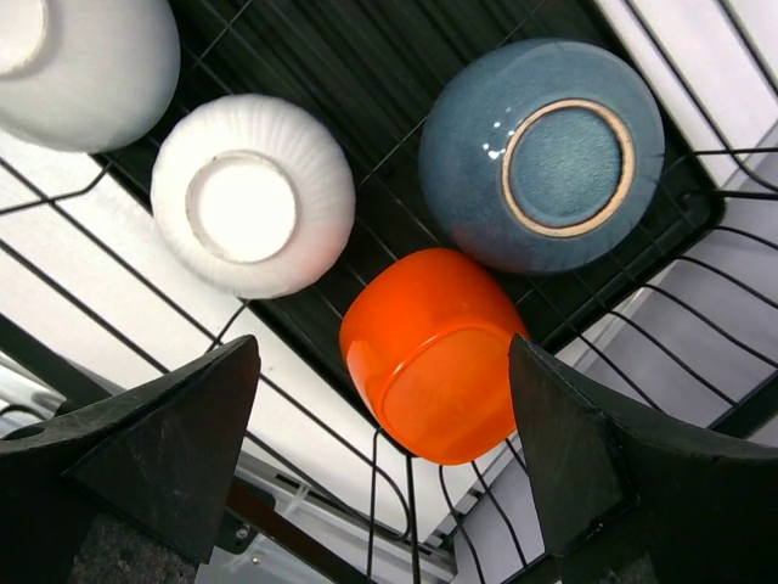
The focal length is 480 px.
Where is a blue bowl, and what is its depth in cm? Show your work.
Pixel: (541, 155)
Edge pixels: (419, 155), (663, 155)
Apparent size = 663 − 419 = 244 px
Real size ≈ 12.8 cm
Depth = focal length × real size ÷ apparent size = 480 × 12.8 ÷ 244 = 25.2 cm
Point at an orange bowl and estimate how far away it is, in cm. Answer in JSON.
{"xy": [428, 331], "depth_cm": 23.9}
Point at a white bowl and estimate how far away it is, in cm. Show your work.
Pixel: (252, 183)
Edge pixels: (167, 136), (340, 252)
Apparent size = √((340 − 167)² + (252 − 136)²) = 208 px
Real size ≈ 10.8 cm
Depth = focal length × real size ÷ apparent size = 480 × 10.8 ÷ 208 = 24.9 cm
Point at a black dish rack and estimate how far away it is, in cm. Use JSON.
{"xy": [368, 66], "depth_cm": 30.2}
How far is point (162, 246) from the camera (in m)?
0.360
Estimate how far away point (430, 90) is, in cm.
30.6
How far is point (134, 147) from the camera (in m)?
0.312
